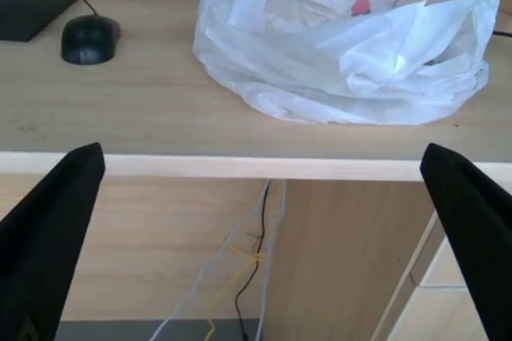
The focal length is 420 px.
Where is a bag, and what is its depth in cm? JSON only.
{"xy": [345, 31], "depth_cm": 31.3}
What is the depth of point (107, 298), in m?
1.164
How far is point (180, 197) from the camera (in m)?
0.948
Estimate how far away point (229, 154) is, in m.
0.298
